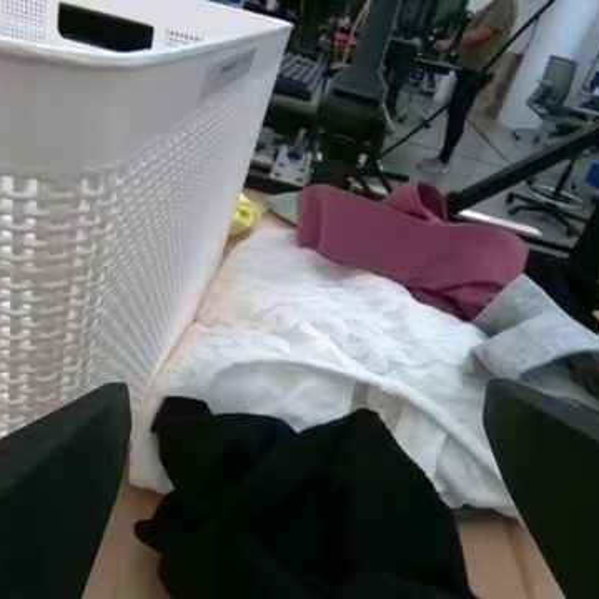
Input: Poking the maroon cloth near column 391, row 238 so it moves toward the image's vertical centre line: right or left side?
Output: Right.
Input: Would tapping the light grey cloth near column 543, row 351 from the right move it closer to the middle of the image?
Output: Yes.
